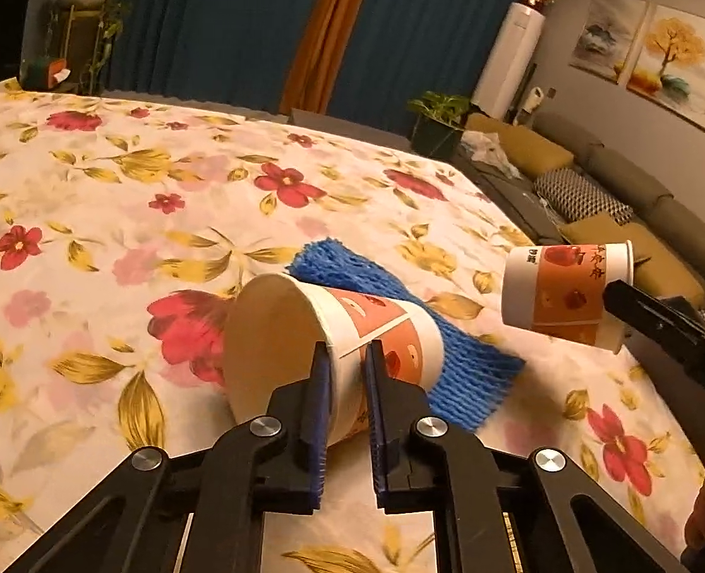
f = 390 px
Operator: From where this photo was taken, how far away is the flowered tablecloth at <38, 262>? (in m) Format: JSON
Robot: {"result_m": 0.169}
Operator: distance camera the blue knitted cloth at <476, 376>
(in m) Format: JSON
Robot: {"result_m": 0.210}
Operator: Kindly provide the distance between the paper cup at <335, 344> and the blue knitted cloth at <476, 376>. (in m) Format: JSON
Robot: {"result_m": 0.129}
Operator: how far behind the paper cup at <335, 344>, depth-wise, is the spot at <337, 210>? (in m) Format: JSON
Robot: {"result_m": 0.218}
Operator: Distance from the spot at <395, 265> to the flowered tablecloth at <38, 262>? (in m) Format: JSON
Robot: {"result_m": 0.249}
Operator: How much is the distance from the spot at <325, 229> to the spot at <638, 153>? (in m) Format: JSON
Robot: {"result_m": 2.581}
